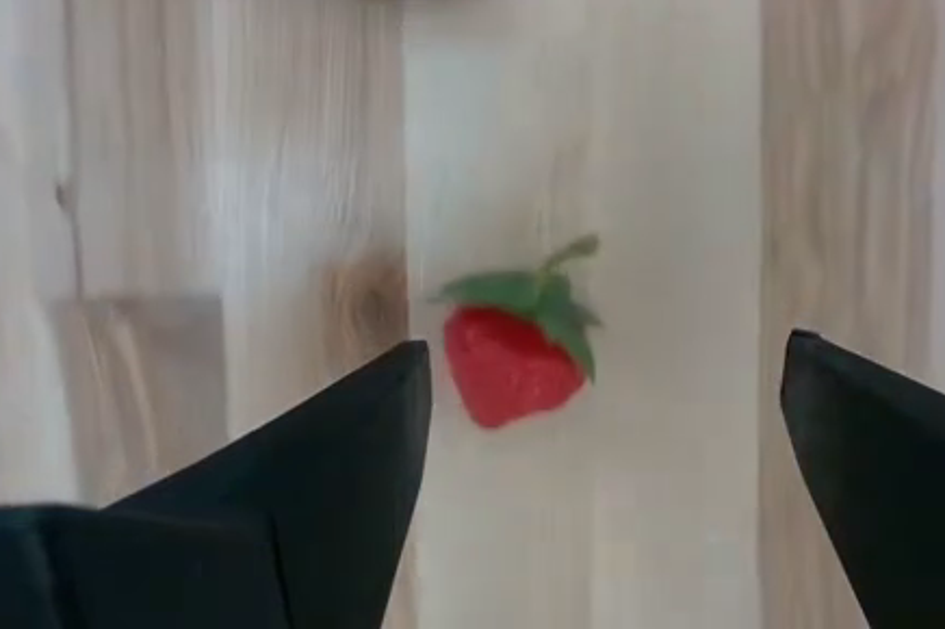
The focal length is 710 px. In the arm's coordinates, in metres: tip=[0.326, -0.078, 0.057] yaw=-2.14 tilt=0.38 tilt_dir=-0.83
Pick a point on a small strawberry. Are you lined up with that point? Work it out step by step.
Small strawberry: at (514, 348)
Where the gripper would land: (570, 341)
Gap right in the image ≈ -0.012 m
Gap up in the image ≈ 0.000 m
Image right, in the arm's axes = (cos(yaw), sin(yaw)) = (cos(-2.14), sin(-2.14)) = (-0.539, -0.842)
Image up, in the arm's axes = (-sin(yaw), cos(yaw)) = (0.842, -0.539)
Move = gap right × image right + gap up × image up = -0.012 × (-0.539, -0.842) + 0.000 × (0.842, -0.539) = (0.006, 0.010) m
New position = tip + move = (0.326, -0.078) + (0.006, 0.010) = (0.332, -0.068) m
Length of the move = √(0.006² + 0.010²) = 0.012 m
Lined up (within 0.02 m)? 0.012 < 0.02, so yes
